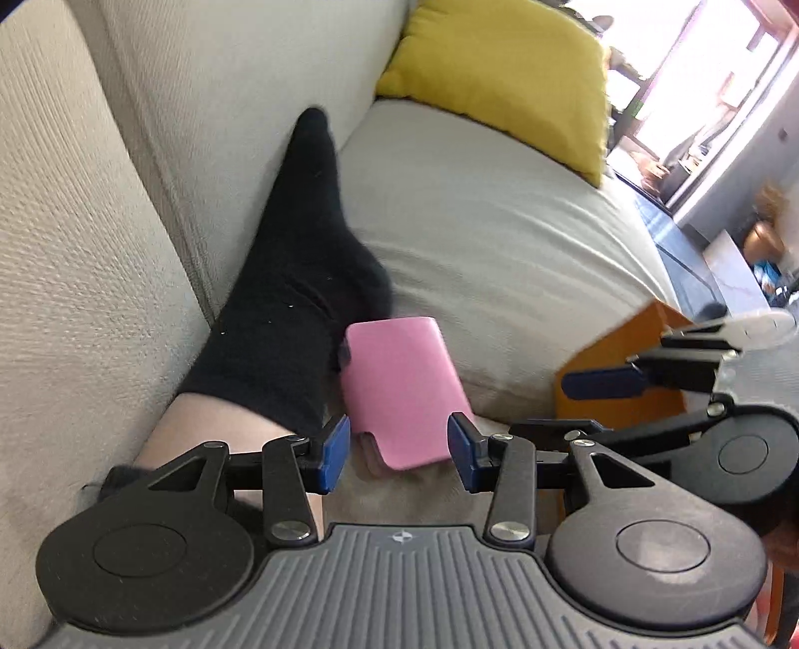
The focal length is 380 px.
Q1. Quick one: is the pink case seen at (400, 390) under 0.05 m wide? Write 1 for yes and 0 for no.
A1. 0

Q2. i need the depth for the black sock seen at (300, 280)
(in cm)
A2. 20.8 cm

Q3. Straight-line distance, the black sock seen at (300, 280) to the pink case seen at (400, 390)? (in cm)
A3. 8.4 cm

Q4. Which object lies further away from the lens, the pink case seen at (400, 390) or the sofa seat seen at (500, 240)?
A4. the sofa seat

